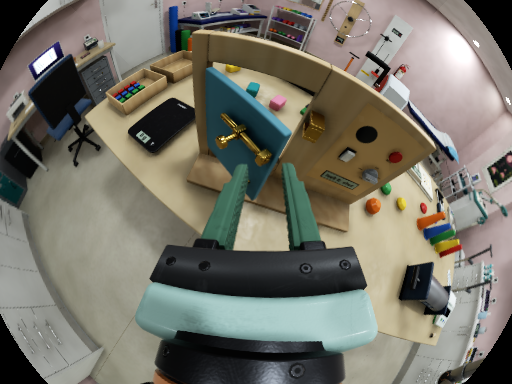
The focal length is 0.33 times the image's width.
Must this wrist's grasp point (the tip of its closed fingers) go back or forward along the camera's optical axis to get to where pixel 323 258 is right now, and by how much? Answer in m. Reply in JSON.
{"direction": "back", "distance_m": 0.110}

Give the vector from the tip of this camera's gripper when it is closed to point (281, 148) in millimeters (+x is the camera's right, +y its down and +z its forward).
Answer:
(21, -31, 29)

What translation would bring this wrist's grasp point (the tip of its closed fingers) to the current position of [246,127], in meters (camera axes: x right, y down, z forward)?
(-0.021, -0.065, 0.049)

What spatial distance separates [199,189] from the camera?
1.402 ft

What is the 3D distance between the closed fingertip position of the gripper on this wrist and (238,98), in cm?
10.5

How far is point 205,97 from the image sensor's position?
275 mm

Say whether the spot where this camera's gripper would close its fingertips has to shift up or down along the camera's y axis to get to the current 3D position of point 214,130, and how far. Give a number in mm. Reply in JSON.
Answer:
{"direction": "up", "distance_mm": 96}

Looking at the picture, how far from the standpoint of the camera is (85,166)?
3.439 feet

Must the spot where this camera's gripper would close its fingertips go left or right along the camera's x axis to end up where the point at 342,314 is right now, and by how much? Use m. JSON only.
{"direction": "right", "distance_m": 0.017}

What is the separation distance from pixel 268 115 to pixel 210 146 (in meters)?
0.223

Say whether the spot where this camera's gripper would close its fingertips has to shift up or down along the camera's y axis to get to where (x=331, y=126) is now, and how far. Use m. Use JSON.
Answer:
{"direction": "up", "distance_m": 0.094}

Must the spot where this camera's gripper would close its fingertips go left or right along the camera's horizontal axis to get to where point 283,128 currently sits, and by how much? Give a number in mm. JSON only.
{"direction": "right", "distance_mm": 21}

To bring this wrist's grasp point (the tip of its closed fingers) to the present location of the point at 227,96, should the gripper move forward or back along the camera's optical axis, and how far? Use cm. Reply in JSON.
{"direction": "forward", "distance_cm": 4.0}

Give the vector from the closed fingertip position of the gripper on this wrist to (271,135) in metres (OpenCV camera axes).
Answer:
(0.009, -0.044, 0.021)

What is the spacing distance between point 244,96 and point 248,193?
19.7 centimetres

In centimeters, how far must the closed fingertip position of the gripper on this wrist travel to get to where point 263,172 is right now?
8.3

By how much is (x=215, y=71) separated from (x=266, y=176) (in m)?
0.180

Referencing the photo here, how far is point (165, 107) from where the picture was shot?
496mm

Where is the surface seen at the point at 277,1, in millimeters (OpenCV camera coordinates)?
(467, -4137, 2000)

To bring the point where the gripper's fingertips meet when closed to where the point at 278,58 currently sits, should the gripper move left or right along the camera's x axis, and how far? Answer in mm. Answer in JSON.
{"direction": "right", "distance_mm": 22}
